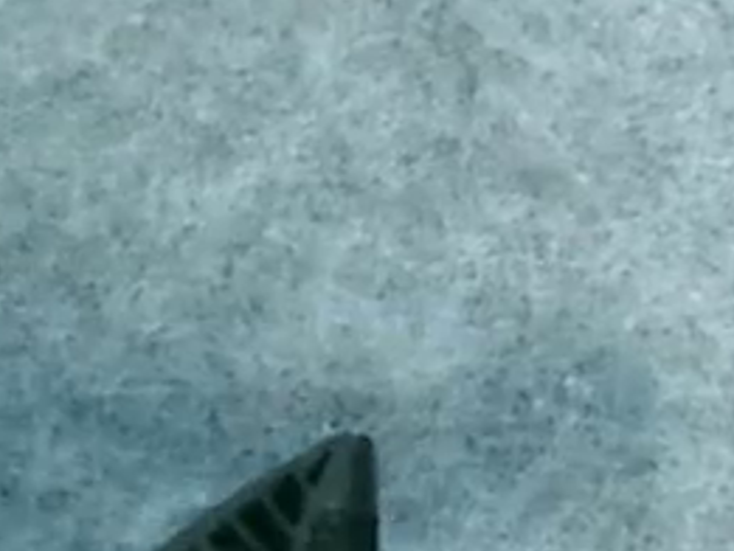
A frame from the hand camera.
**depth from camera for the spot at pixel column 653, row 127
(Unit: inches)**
Approx. 6.1 inches

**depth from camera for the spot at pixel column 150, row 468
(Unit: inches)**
Approx. 5.6 inches

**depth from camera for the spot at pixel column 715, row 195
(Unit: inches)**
Approx. 6.1 inches

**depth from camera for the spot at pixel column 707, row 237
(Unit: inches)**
Approx. 6.0 inches

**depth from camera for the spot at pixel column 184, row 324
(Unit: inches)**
Approx. 5.8 inches

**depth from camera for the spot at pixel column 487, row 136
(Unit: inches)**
Approx. 6.1 inches

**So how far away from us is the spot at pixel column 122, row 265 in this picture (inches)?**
Approx. 5.8 inches

